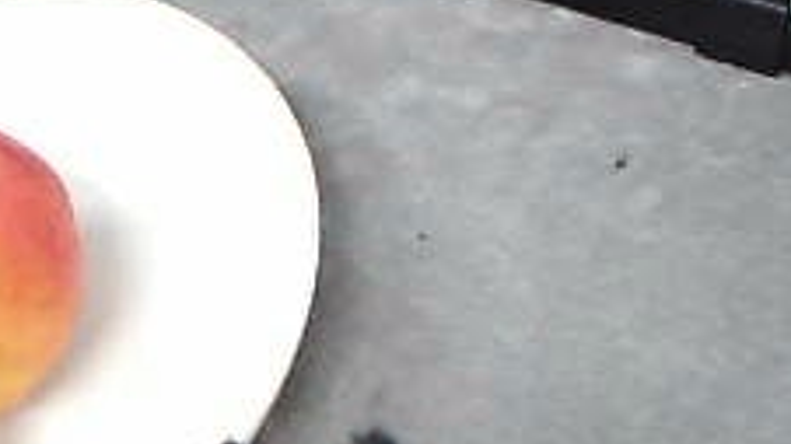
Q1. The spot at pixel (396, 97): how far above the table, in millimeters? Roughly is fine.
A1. 0 mm

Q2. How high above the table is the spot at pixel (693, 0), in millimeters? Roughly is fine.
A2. 15 mm

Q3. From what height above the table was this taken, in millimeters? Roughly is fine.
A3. 340 mm

